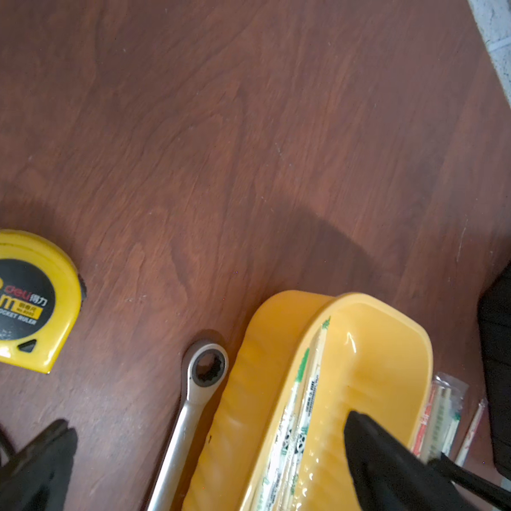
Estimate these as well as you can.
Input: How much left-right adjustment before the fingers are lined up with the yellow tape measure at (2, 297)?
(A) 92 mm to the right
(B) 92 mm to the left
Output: (B)
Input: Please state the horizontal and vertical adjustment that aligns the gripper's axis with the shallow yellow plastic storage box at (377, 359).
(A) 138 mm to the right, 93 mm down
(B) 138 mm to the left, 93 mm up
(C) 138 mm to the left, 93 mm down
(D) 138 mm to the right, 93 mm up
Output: (A)
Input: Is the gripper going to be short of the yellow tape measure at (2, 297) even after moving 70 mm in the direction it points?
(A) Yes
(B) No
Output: (B)
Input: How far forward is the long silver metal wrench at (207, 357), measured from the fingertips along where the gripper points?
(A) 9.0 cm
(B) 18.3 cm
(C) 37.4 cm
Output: (A)
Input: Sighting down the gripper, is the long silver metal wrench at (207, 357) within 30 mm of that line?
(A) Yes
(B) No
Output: (B)
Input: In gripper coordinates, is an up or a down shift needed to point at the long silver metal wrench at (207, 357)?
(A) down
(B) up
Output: (A)
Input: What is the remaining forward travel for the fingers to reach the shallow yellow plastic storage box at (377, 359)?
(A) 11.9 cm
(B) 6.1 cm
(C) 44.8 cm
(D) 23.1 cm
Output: (A)
